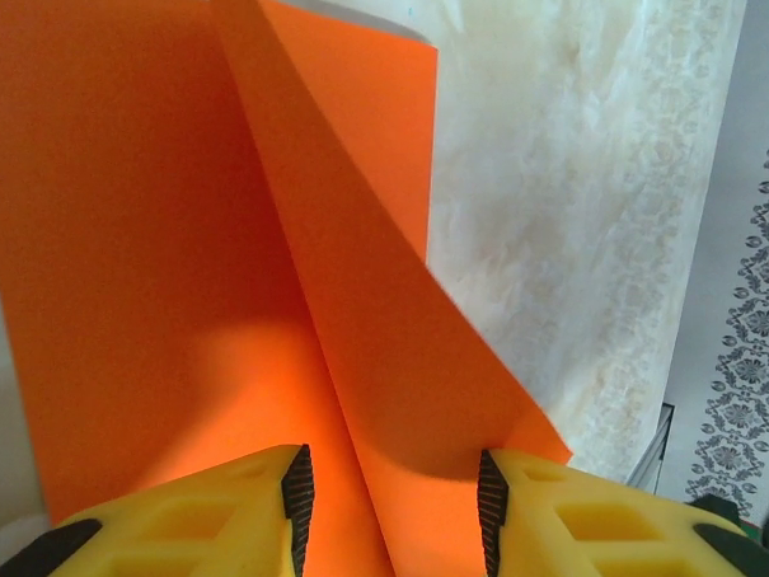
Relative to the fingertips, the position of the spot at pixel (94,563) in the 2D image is lower.
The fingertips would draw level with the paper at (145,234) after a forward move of 0.010 m.
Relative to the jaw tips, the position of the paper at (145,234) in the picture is higher.
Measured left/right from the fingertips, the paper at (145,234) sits 0.042 m to the left.
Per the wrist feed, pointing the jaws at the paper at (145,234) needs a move up.
